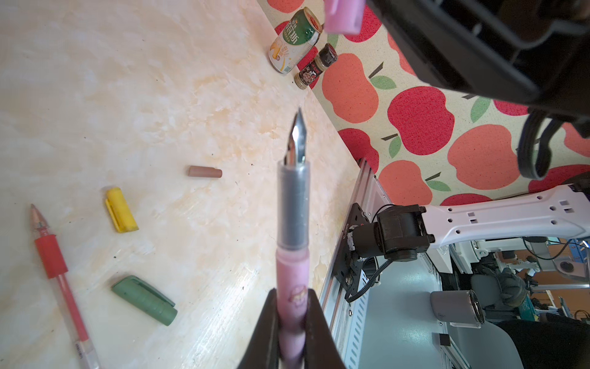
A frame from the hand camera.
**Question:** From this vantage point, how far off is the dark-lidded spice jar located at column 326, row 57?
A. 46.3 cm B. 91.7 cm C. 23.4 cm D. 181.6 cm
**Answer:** A.

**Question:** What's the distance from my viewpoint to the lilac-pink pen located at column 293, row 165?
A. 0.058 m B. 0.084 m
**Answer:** A.

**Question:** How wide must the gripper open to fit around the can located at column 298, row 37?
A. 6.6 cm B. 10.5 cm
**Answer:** A.

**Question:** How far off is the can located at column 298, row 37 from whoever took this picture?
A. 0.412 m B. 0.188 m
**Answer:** A.

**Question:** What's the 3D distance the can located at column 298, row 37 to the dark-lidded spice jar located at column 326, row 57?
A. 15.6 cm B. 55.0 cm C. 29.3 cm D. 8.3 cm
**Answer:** D.

